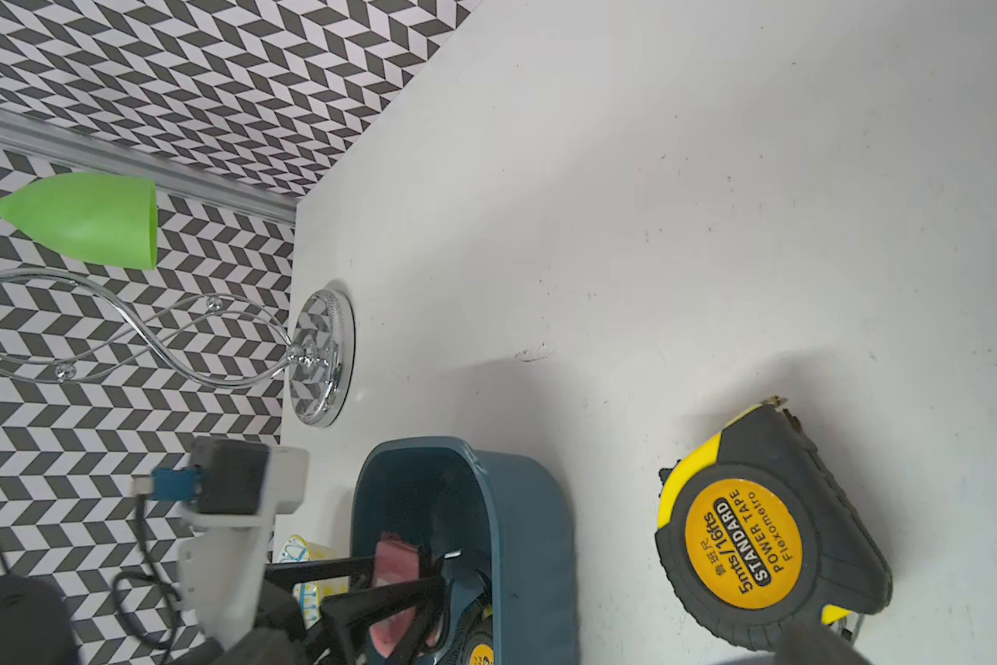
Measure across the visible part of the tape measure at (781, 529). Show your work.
Actual span ≈ 6.6 cm
Opposite edges: (677, 594), (842, 492)
Span in the image = √((842 - 677)² + (594 - 492)²) = 194 px
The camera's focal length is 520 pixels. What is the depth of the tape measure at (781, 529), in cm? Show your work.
Depth = focal length · actual span / span in the image = 520 · 6.6 / 194 = 17.7 cm
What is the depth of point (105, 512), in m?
0.612
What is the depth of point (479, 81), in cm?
40.9
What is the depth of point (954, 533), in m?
0.167
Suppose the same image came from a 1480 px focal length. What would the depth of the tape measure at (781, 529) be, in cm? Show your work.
Depth = focal length · actual span / span in the image = 1480 · 6.6 / 194 = 50.4 cm
